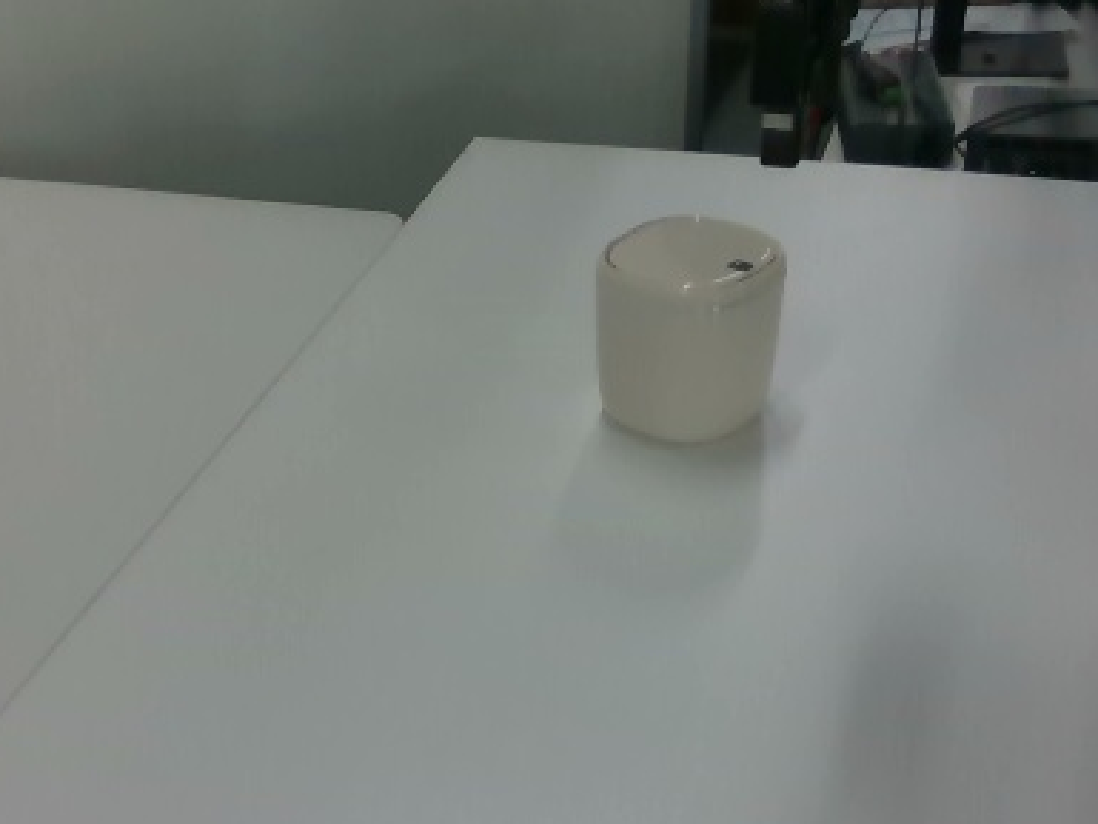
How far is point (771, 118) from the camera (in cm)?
98.5
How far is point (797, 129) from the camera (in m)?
0.990
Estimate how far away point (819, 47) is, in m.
0.969
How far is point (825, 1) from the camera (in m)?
0.969
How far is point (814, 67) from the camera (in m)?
0.971
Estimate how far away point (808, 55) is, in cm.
97.1
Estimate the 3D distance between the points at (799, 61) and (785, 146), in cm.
5.9
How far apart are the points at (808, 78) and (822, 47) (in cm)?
1.8
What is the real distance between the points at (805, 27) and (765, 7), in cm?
2.4
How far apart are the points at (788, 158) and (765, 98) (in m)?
0.046
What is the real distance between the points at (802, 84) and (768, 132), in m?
0.033
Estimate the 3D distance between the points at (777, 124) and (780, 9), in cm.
7.1
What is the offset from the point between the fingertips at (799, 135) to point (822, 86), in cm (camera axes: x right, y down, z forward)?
1.9, -3.6, 2.2
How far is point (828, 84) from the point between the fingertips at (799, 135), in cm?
4.7
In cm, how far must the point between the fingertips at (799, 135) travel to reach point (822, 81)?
4.7
